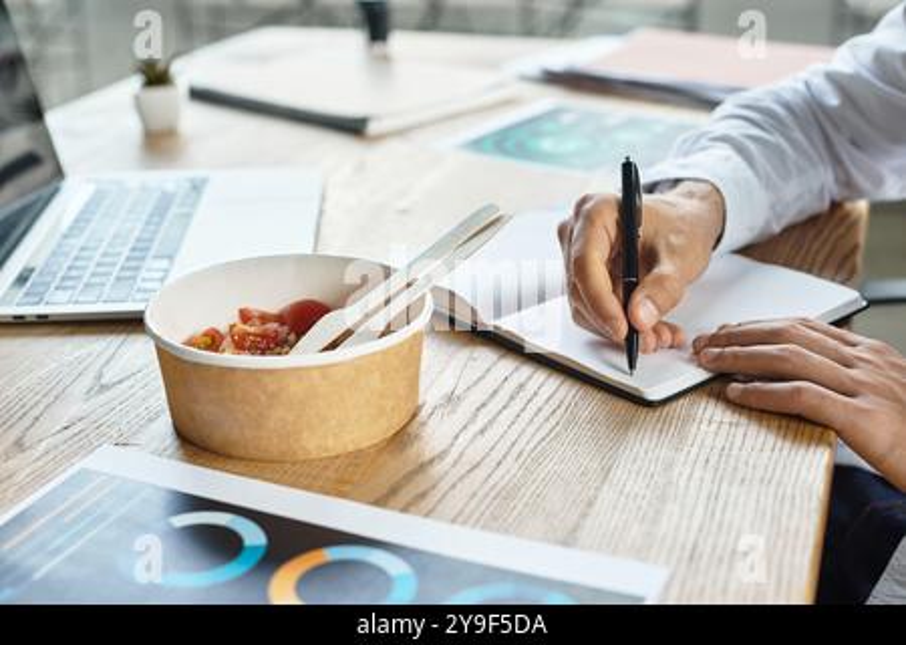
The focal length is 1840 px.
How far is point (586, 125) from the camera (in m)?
1.57
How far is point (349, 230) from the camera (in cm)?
130.1
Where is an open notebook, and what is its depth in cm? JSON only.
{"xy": [552, 337], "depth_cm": 109.9}
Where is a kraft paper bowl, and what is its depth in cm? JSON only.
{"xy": [288, 381], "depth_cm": 94.8}
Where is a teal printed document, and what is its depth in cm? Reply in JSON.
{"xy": [578, 136], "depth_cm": 153.4}
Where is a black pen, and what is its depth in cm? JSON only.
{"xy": [631, 248], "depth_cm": 107.7}
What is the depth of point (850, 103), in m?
1.38
